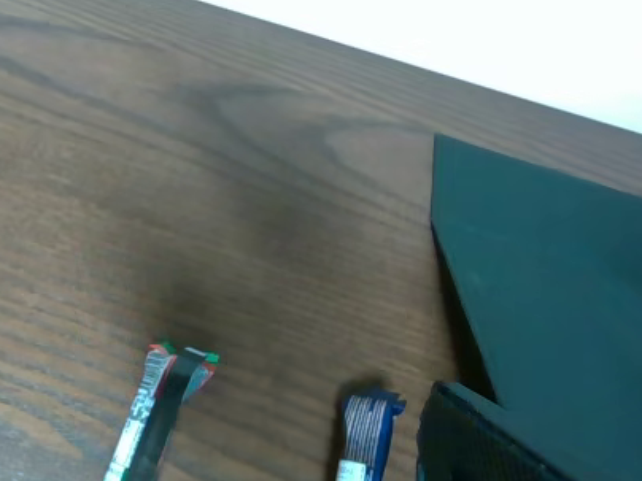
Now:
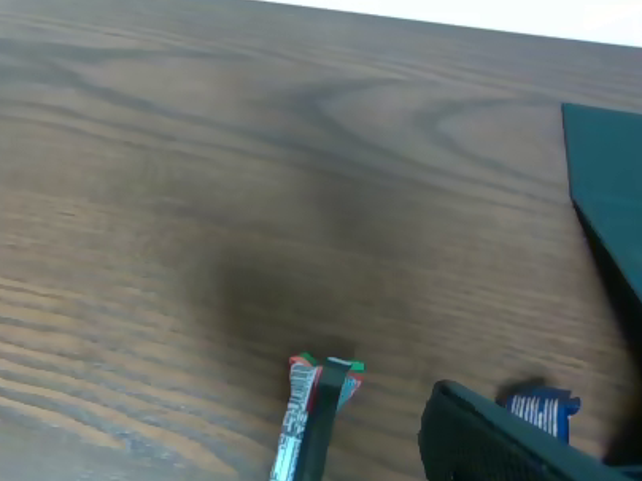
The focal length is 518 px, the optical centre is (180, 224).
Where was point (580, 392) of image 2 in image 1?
[409, 396]
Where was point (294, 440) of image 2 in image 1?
[138, 424]
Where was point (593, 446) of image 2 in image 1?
[414, 445]
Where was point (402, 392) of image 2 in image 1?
[253, 386]
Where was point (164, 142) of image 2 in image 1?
[57, 119]
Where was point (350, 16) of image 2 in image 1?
[259, 23]
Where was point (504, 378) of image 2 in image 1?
[347, 379]
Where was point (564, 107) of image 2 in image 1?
[437, 137]
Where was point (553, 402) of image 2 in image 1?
[382, 403]
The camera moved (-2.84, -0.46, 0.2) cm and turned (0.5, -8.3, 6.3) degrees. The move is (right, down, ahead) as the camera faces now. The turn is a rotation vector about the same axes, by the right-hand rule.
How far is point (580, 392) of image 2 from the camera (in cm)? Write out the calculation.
Match in image 1: (409, 396)
Lens distortion: too large to triangulate
Depth by eye ≈ 28.1 cm
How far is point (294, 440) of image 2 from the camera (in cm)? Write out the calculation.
Match in image 1: (138, 424)
Lens distortion: small
Without the rotation = (138, 424) rotated by (-0.5, 8.3, -6.3) degrees = (236, 429)
Disparity in x = 236 − 294 = -58 px
Pixels from centre = 236 − 180 = 56 px
Depth = (focal length × move right − pixels from centre × move ahead) ÷ disparity = (518 × (-2.84) − 56 × 0.2) ÷ (-58) = (-1471.12 − 11.2) ÷ (-58) = -1482.32 ÷ (-58) = 25.6 cm
